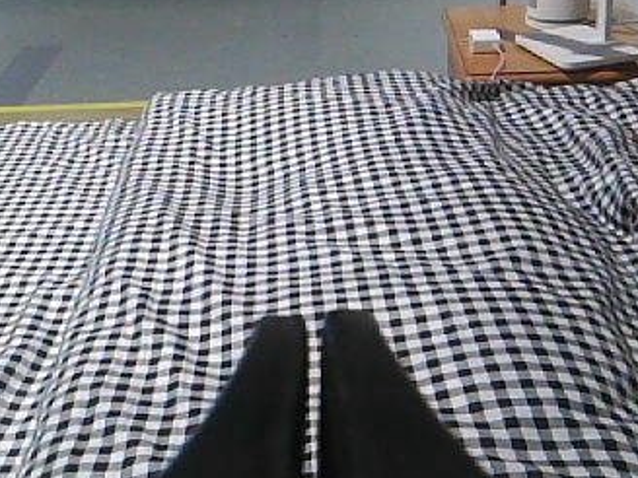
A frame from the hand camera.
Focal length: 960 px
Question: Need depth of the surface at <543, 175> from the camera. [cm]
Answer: 114.7 centimeters

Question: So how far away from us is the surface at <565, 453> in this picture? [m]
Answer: 0.656 meters

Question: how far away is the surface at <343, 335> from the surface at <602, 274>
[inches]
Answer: 33.2 inches

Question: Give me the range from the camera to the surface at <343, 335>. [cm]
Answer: 10.9 centimeters

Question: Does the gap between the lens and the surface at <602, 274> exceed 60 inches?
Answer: nope

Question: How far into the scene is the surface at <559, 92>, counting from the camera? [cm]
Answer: 144.1 centimeters

